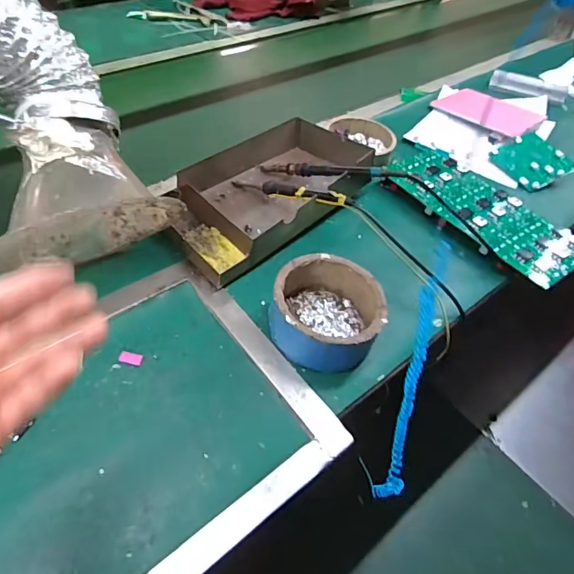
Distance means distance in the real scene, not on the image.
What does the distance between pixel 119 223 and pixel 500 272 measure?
521 millimetres

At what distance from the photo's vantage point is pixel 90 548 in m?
0.396

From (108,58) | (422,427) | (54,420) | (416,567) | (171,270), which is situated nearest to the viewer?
(54,420)

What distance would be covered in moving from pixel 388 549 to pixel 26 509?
3.263 ft

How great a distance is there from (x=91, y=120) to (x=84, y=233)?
14.9 centimetres

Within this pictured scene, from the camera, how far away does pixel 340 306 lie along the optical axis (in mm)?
586

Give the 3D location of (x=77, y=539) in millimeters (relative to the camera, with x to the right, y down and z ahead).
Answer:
(-180, 208, 398)

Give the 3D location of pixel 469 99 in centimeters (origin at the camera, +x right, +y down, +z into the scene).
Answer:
(40.2, -43.0, 101.2)

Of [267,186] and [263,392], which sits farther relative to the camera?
[267,186]

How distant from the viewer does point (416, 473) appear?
1.301 meters

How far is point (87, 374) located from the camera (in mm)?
486

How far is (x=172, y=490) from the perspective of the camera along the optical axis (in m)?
0.433

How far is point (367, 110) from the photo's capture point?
3.103 feet

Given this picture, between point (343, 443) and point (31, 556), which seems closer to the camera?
point (31, 556)

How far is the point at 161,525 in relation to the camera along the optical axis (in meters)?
0.415

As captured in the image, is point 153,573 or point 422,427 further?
point 422,427

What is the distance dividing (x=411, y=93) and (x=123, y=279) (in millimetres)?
775

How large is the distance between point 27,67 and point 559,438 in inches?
55.91

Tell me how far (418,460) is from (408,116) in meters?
0.886

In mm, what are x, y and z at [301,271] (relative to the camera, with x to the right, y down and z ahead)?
(14, -24, 556)

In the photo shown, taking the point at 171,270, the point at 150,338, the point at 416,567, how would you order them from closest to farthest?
the point at 150,338 < the point at 171,270 < the point at 416,567

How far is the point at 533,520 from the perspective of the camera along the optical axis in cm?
128.2

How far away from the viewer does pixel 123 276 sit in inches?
23.55
